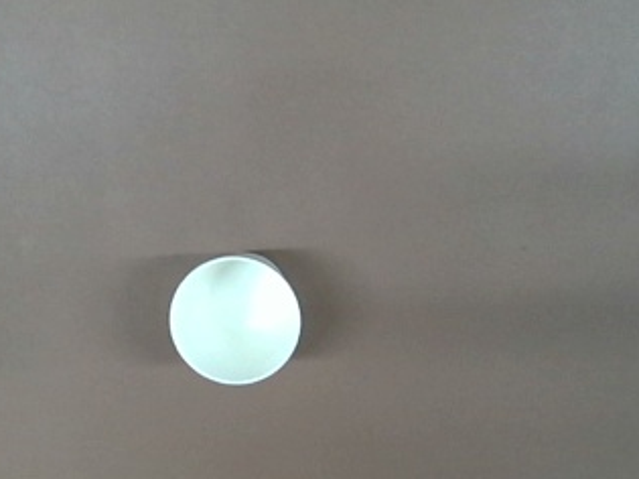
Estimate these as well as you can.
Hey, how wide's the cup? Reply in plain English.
About 7.9 centimeters, judging by the image.
